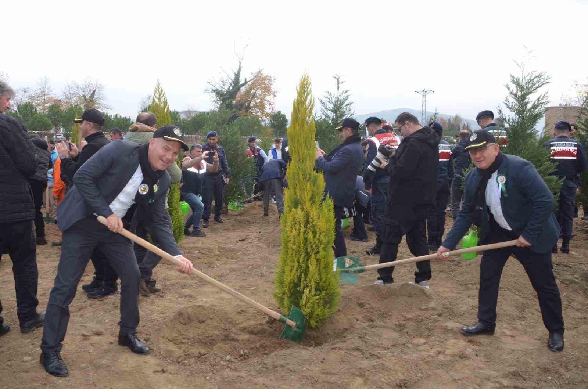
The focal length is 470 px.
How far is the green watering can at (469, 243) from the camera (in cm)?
562.1
